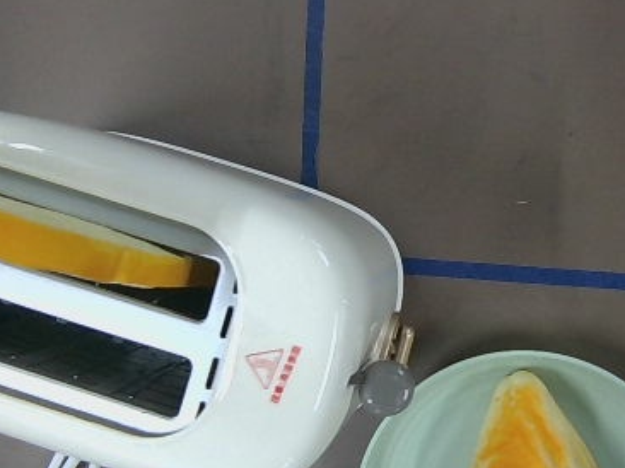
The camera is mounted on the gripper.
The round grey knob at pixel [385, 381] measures 23 mm across.
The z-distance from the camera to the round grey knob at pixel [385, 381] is 337 mm.
